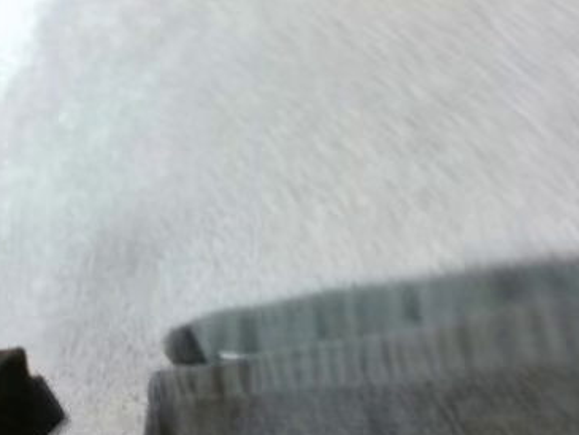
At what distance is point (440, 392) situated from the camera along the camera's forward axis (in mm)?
246

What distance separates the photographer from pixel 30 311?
0.531 m

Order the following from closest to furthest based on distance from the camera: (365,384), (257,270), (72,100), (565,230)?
(565,230) < (365,384) < (257,270) < (72,100)

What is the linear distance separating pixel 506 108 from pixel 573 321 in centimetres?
5.4

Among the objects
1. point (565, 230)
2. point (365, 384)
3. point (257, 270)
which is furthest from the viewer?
point (257, 270)

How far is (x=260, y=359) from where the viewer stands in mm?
320

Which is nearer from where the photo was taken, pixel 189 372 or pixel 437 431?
pixel 437 431

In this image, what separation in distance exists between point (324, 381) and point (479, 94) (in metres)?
0.100

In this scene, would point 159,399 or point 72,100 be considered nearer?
point 159,399

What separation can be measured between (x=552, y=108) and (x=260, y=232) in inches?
5.14

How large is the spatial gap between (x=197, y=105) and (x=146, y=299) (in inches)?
3.40

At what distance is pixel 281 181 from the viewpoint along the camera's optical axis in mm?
318

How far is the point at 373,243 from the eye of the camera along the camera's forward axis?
0.897 ft

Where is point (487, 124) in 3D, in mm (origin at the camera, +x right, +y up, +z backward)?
(49, 23, -237)

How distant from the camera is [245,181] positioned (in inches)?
13.34

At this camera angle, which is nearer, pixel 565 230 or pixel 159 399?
pixel 565 230

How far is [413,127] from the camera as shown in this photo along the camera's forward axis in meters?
0.261

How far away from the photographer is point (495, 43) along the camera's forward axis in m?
0.237

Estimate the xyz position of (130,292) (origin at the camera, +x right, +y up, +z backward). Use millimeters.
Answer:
(-69, -33, -418)

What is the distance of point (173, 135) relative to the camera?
39.3 cm

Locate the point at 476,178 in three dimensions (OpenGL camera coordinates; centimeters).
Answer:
(4.6, 1.0, -24.0)

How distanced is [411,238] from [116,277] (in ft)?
0.680
